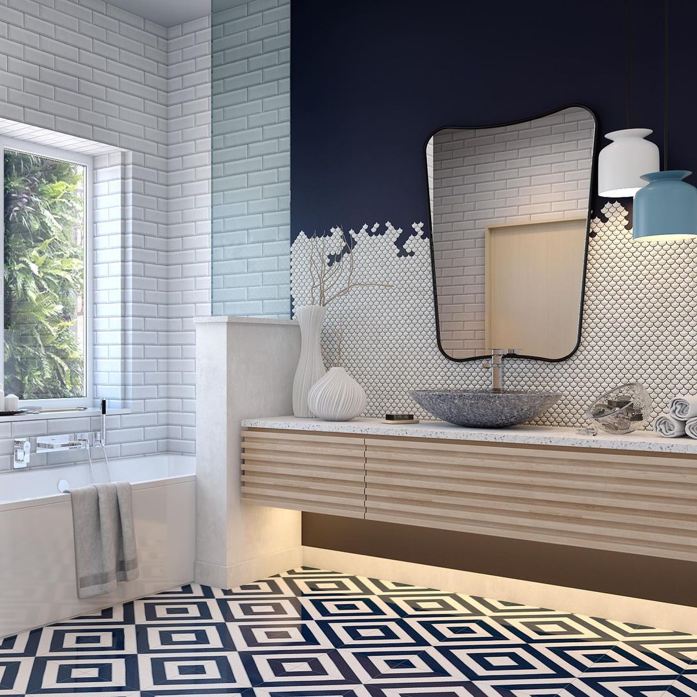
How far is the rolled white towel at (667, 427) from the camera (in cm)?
307.6
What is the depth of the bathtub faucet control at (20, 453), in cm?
435.2
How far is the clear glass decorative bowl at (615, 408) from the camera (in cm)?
324.6
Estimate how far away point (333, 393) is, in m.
3.979
